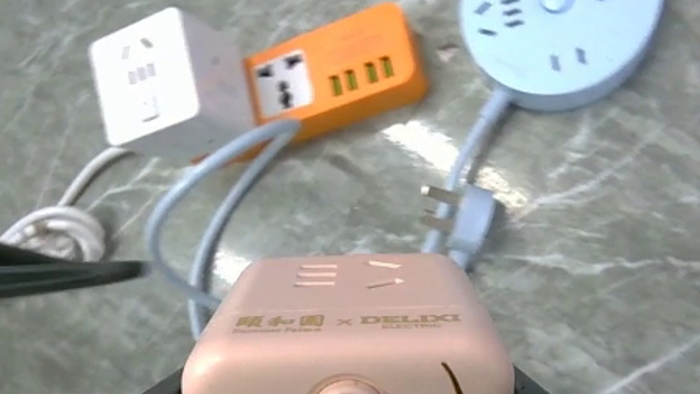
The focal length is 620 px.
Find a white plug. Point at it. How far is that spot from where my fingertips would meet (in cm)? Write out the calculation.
Where the fingertips would meet: at (354, 364), depth ≈ 14.9 cm
White plug: at (172, 89), depth ≈ 31.2 cm
Forward = object depth − fingertip depth = 31.2 − 14.9 = 16.3 cm
Right of the fingertips ≈ -9.9 cm
Down from the fingertips ≈ -12.0 cm
Total distance = √(forward² + right² + down²) = √(16.3² + (-9.9)² + (-12.0)²) = 22.5 cm
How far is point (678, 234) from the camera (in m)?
0.320
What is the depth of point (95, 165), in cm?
43.3
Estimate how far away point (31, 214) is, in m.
0.415
